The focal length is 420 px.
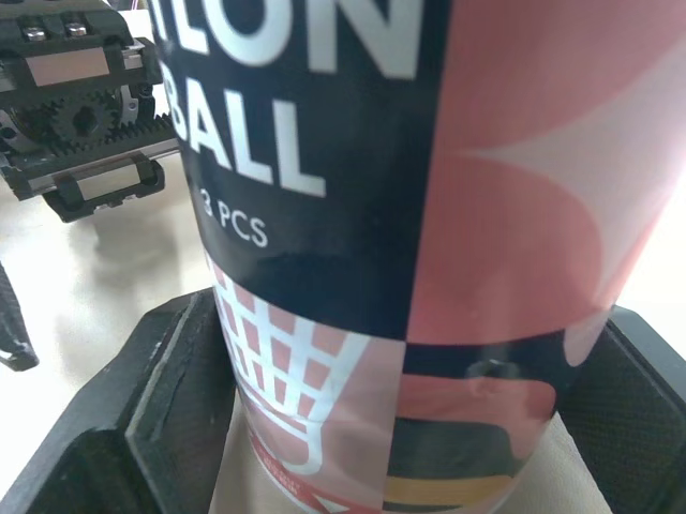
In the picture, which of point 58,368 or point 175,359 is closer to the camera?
point 175,359

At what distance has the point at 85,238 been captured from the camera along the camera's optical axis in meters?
0.151

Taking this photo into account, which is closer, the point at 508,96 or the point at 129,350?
the point at 508,96

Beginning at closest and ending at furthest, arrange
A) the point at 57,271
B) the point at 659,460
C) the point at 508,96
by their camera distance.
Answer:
the point at 508,96 < the point at 659,460 < the point at 57,271

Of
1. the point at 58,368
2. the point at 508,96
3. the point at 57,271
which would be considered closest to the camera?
the point at 508,96

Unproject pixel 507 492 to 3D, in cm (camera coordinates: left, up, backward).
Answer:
(-2.9, -4.1, -7.3)

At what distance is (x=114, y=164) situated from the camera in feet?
0.419

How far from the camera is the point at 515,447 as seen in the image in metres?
0.064

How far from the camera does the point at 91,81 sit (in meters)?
0.114

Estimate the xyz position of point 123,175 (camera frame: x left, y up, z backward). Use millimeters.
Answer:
(68, 26, -131)

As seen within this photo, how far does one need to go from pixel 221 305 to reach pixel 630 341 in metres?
0.062

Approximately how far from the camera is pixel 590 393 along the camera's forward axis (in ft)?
0.229

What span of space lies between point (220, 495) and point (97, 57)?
0.372 ft

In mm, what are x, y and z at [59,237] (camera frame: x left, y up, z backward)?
(103, 8, -152)

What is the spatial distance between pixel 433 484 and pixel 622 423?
0.031 meters

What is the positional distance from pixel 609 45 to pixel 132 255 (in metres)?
0.145

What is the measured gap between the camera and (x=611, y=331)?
68 mm

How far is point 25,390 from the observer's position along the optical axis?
0.330 feet

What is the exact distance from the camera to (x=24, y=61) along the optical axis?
0.333 ft

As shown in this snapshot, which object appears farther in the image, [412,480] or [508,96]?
[412,480]

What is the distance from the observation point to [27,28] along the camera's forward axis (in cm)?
10.1

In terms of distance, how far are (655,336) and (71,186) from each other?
0.144 metres

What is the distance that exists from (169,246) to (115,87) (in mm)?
53
